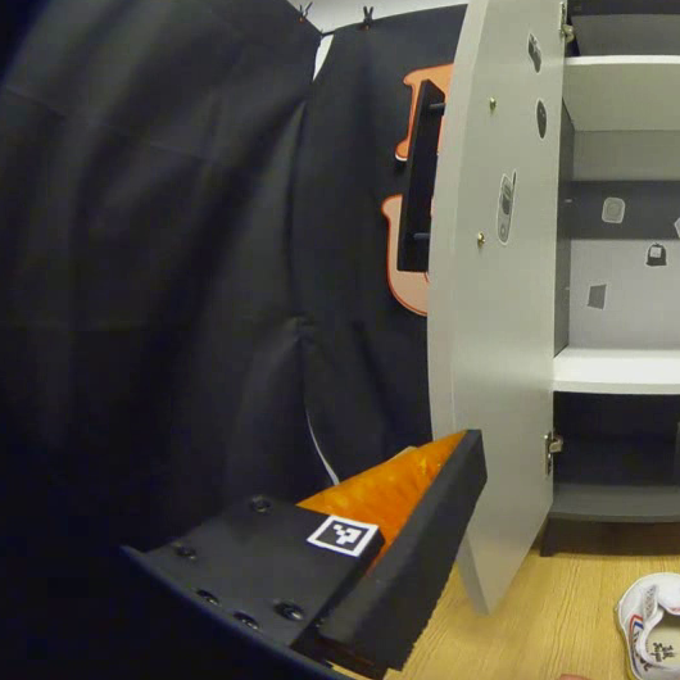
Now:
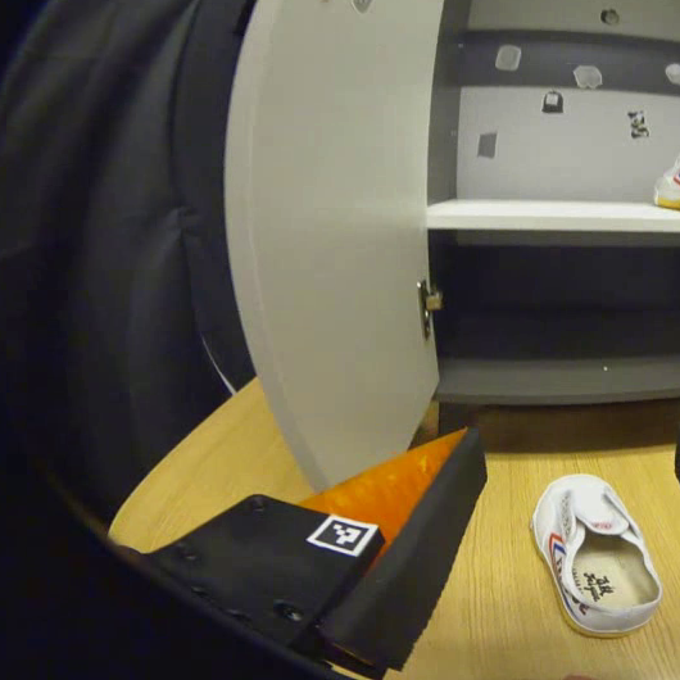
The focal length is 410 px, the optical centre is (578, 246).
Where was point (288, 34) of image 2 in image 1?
[454, 295]
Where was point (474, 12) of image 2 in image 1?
[577, 160]
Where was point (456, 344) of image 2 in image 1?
[566, 471]
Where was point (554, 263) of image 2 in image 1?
[659, 402]
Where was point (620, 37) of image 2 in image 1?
out of view
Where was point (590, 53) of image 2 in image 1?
out of view
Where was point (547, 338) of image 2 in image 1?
[651, 473]
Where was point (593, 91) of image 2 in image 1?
out of view
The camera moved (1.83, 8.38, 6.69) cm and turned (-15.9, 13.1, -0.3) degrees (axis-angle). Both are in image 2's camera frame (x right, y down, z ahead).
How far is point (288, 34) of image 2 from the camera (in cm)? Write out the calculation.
Match in image 1: (454, 295)
Lens distortion: too large to triangulate
Depth by eye ~ 12.9 cm
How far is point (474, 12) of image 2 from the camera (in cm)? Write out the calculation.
Match in image 1: (577, 160)
Lens distortion: too large to triangulate
Depth by eye ~ 61.5 cm
